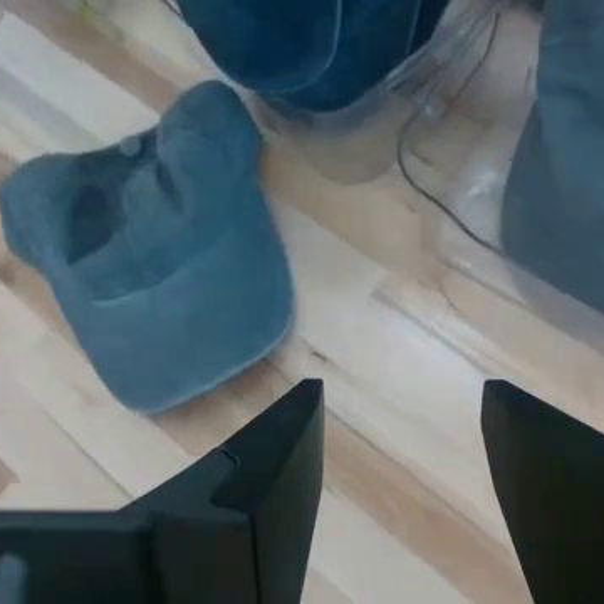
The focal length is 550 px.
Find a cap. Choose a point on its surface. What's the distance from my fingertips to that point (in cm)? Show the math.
Where the fingertips would meet: pixel (409, 399), depth ≈ 10.9 cm
Cap: pixel (150, 252), depth ≈ 33.1 cm
Forward = object depth − fingertip depth = 33.1 − 10.9 = 22.2 cm
Right of the fingertips ≈ -13.6 cm
Down from the fingertips ≈ -5.1 cm
Distance = √(forward² + right² + down²) = √(22.2² + (-13.6)² + (-5.1)²) = 26.5 cm
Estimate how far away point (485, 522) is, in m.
0.328
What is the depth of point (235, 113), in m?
0.369
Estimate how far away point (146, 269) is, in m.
0.335
